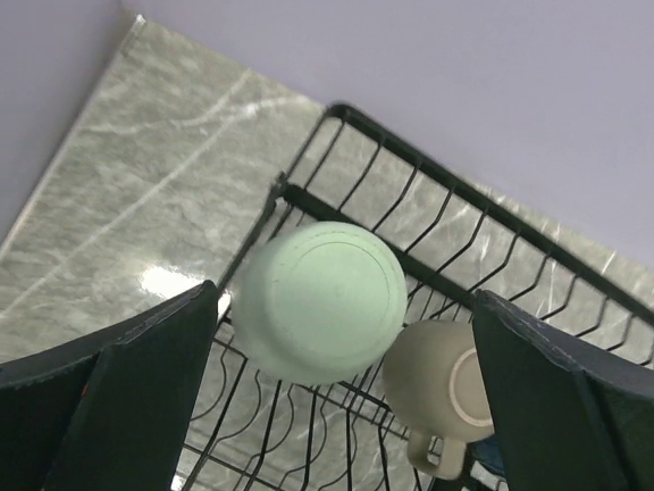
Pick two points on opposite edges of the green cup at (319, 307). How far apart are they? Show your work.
True span: about 6.0 cm
Edges: (319, 222), (319, 384)
Span in the image = 384 - 222 = 162 px
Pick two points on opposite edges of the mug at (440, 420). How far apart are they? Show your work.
True span: about 8.2 cm
Edges: (419, 322), (453, 478)
Span in the image = sqrt((453 - 419)^2 + (478 - 322)^2) = 160 px
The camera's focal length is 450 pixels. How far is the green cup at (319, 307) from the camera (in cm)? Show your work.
Depth = focal length * true span / span in the image = 450 * 6.0 / 162 = 16.7 cm
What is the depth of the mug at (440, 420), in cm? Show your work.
Depth = focal length * true span / span in the image = 450 * 8.2 / 160 = 23.1 cm
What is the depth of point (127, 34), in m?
0.454
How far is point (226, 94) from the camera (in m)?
0.470
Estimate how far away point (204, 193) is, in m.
0.447
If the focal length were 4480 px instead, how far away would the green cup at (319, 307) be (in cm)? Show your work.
Depth = focal length * true span / span in the image = 4480 * 6.0 / 162 = 165.9 cm
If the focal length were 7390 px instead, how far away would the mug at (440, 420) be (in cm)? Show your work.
Depth = focal length * true span / span in the image = 7390 * 8.2 / 160 = 378.7 cm
